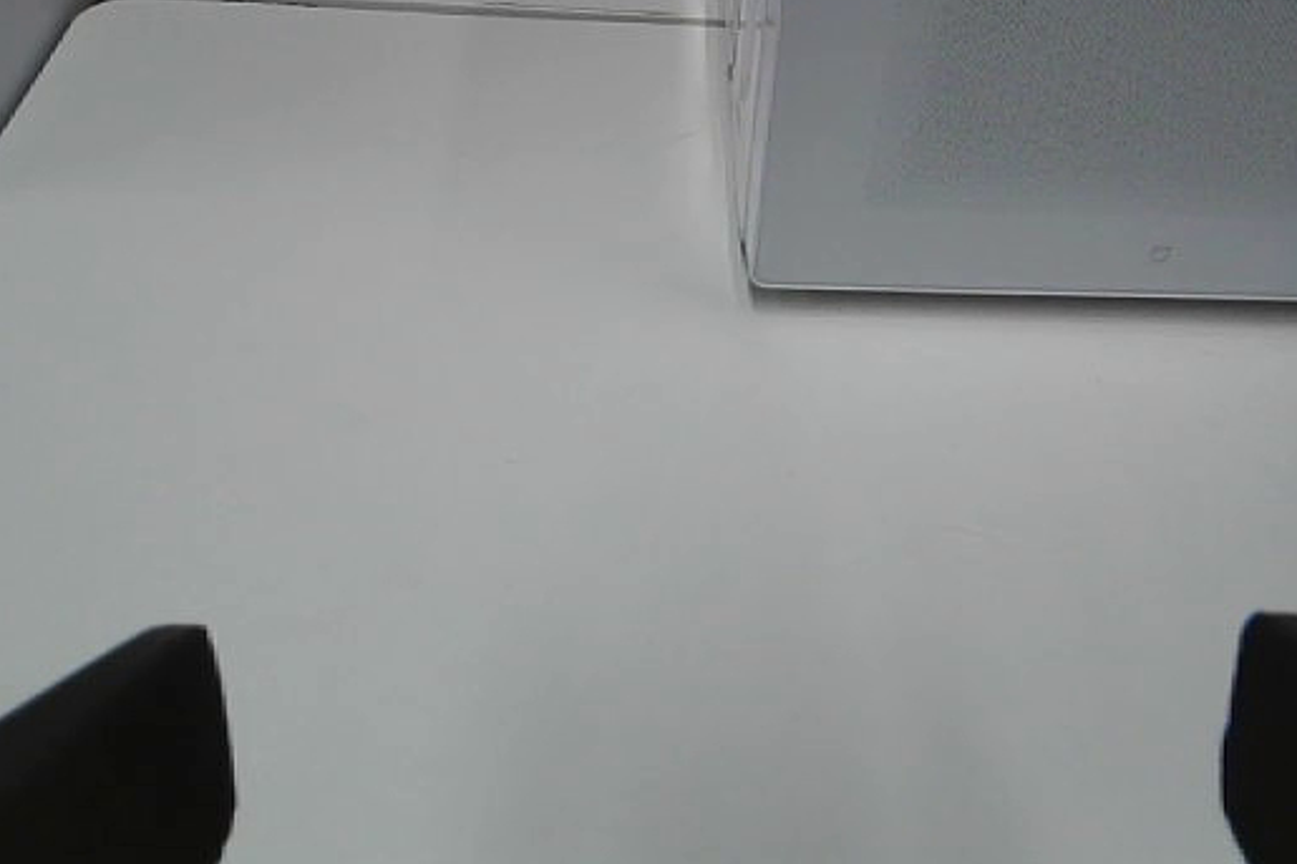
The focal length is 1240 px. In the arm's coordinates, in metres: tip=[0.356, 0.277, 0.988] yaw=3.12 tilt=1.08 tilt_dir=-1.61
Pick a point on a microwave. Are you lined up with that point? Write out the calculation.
Microwave: pixel (1144, 66)
Going straight down, the gripper lands: below the image
Offset right in the image ≈ 0.161 m
Offset up in the image ≈ 0.338 m
Image right, in the arm's axes = (cos(yaw), sin(yaw)) = (cos(3.12), sin(3.12)) = (-1.000, 0.022)
Image up, in the arm's axes = (-sin(yaw), cos(yaw)) = (-0.022, -1.000)
Move = offset right × image right + offset up × image up = 0.161 × (-1.000, 0.022) + 0.338 × (-0.022, -1.000) = (-0.168, -0.334) m
New position = tip + move = (0.356, 0.277) + (-0.168, -0.334) = (0.188, -0.057) m
Length of the move = √((-0.168)² + (-0.334)²) = 0.374 m
Lined up (within 0.02 m)? 0.374 ≥ 0.02, so no
